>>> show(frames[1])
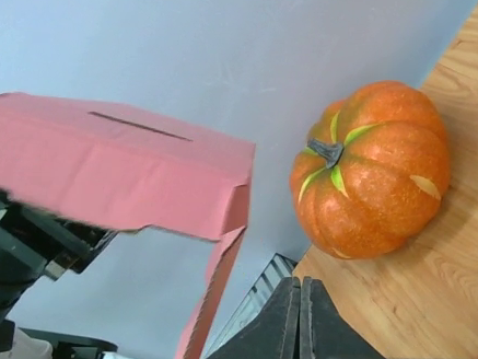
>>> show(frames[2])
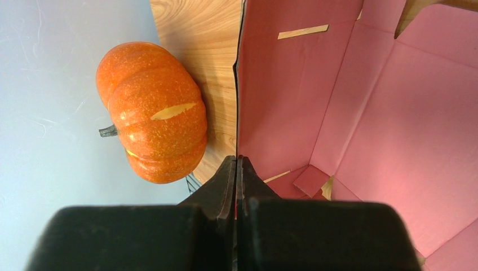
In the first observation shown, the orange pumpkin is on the right.
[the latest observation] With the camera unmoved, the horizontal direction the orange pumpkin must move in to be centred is right.
